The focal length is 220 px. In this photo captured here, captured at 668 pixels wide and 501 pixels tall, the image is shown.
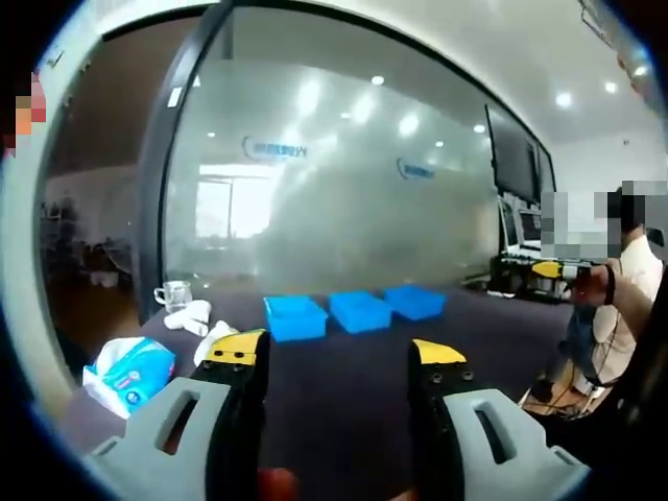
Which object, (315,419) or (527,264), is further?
(527,264)

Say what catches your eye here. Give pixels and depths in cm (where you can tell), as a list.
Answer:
- frosted glass wall [334, 188]
- dark table [344, 398]: 24.2 cm
- tissue pack [129, 374]
- glass mug [172, 295]
- seated person [638, 269]

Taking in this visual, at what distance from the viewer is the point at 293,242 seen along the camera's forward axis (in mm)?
765

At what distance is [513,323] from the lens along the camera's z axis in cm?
41.5

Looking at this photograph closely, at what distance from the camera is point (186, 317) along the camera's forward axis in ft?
1.286

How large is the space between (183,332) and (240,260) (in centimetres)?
35.9

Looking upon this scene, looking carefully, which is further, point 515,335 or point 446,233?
point 446,233

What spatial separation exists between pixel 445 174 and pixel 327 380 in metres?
1.108

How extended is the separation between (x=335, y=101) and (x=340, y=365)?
0.917 meters

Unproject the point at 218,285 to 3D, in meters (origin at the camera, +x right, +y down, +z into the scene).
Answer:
(-0.418, 0.150, 0.667)

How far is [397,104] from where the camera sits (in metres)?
0.914

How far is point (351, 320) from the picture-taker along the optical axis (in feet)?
1.497

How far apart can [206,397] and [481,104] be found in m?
2.035

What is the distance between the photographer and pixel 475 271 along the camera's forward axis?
3.923 feet

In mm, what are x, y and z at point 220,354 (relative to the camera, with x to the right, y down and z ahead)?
(-54, 50, 79)

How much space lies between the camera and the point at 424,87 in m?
0.991

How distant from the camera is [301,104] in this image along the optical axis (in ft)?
2.425

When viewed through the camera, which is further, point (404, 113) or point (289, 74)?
point (404, 113)
